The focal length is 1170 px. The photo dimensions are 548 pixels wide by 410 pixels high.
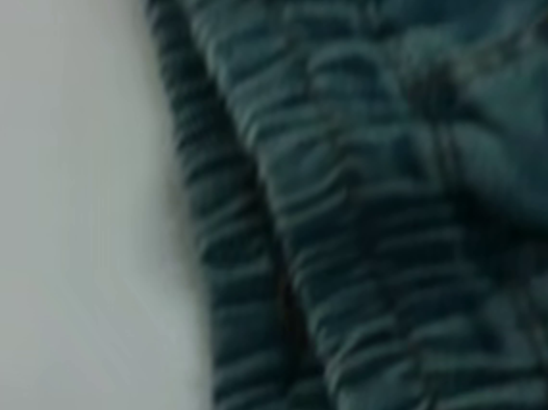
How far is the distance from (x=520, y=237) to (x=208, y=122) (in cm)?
7.7

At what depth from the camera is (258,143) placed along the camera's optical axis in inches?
10.24

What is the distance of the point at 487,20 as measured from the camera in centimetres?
28.3

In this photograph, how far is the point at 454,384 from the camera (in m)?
0.232

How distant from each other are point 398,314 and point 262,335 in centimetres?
3.3

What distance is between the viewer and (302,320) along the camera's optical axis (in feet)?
0.837

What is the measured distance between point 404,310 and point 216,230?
49 millimetres

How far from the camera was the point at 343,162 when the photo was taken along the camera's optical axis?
0.844 ft

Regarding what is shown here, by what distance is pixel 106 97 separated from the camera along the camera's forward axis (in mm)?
285

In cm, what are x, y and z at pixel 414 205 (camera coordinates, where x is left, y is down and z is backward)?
(-3.1, 0.0, -25.5)

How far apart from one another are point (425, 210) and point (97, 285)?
7.6 cm

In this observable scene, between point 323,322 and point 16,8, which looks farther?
point 16,8

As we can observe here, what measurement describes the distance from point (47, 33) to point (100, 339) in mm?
80

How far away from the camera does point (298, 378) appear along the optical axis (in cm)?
25.3

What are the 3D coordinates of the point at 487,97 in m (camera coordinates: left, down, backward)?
(-0.049, -0.025, -0.270)

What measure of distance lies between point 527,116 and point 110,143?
0.098m

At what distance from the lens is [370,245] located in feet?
0.830

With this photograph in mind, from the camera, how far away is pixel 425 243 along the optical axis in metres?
0.254

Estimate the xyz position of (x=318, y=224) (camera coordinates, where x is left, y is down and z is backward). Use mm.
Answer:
(-10, 4, -254)
